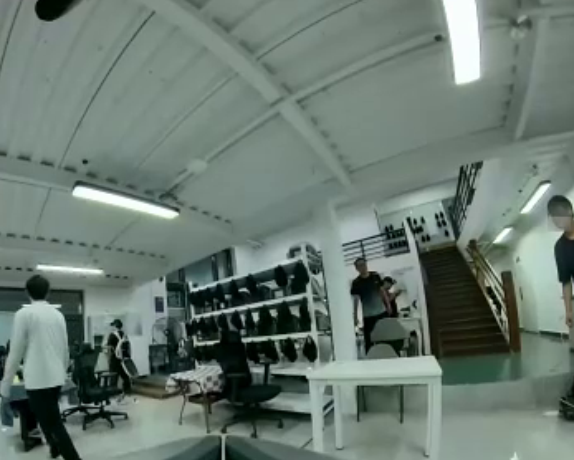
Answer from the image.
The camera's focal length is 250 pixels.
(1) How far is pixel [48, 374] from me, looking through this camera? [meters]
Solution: About 1.060 meters
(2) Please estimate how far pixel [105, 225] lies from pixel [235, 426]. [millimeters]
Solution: About 3321 millimeters
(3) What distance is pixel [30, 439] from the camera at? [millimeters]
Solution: About 1102 millimeters
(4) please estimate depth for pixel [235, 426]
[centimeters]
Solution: About 212.7 centimeters
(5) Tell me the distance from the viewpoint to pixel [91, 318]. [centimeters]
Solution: About 359.2 centimeters
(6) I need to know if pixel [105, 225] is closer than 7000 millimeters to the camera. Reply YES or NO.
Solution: YES
